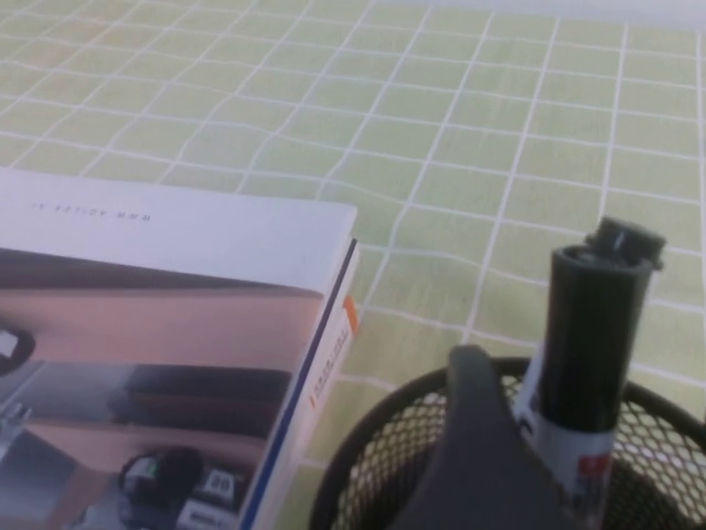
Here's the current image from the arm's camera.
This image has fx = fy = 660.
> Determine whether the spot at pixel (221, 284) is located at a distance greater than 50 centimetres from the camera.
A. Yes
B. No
B.
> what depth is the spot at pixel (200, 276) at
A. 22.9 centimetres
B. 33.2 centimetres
A.
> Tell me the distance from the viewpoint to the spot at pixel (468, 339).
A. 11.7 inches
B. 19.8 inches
A.
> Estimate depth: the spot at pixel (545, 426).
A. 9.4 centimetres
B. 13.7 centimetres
B.
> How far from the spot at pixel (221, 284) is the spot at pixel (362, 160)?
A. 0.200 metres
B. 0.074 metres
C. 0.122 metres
A.
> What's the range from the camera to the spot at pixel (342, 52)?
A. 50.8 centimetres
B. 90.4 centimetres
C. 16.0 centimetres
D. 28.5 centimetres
A.
